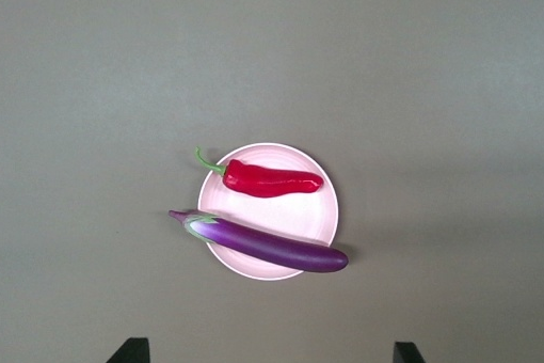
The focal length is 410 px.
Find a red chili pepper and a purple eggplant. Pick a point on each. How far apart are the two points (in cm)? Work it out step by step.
Red chili pepper: pixel (255, 180), depth ≈ 55.7 cm
Purple eggplant: pixel (278, 250), depth ≈ 55.7 cm
Gap in the image plane ≈ 9.8 cm
Depth gap = 55.7 - 55.7 = 0.0 cm
Distance = √(gap in the image plane² + depth gap²) = √(9.8² + 0.0²) = 9.8 cm
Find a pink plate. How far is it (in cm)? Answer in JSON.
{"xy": [298, 216], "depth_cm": 60.0}
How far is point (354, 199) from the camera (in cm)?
59.9
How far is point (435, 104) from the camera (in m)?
0.57
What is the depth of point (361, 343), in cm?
64.1
